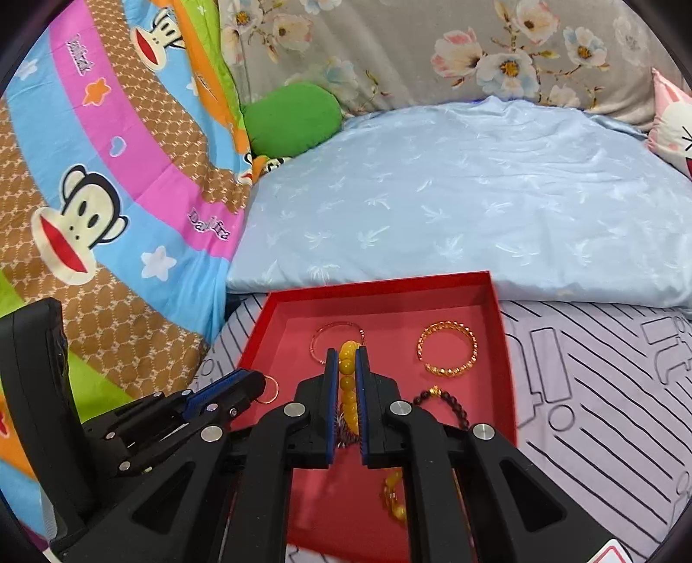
Query: From where this photo was taken, how far away is the spot at pixel <417, 444>?
Result: ~63 millimetres
Query: How long would a straight line from the spot at pixel <413, 229> to the spot at pixel <132, 297> be?
Result: ~423 millimetres
Query: Length of the straight line joining the spot at pixel <187, 377> and the spot at pixel <222, 120>?
Result: ~658 millimetres
Query: Report the depth value at the spot at pixel <132, 297>.
Result: ~316 millimetres
Query: Guess how far the spot at pixel <515, 430> is from the lens.
Result: ~128 millimetres
